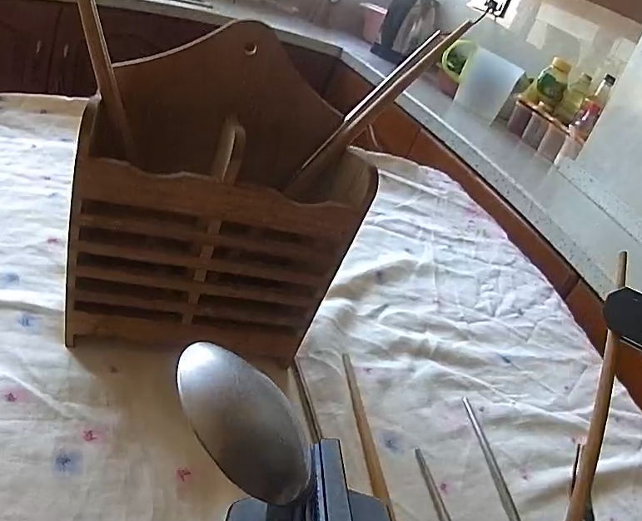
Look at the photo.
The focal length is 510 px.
the point at <275, 486> vs the point at <79, 519> nearer - The point at <275, 486>
lens-to-point at <195, 149> distance - 278 mm
depth reading for the point at <283, 309> - 292 mm
